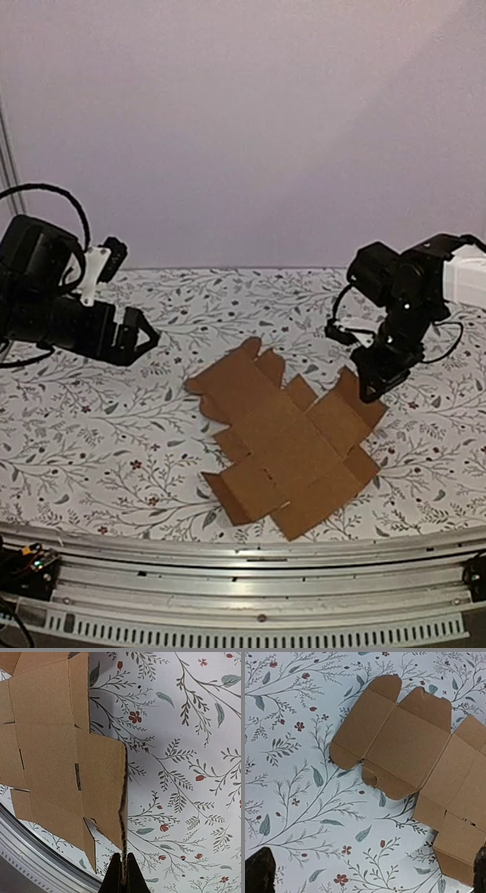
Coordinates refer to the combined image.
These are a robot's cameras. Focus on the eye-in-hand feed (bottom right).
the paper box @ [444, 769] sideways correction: 11 centimeters right
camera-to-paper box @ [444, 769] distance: 34 centimeters
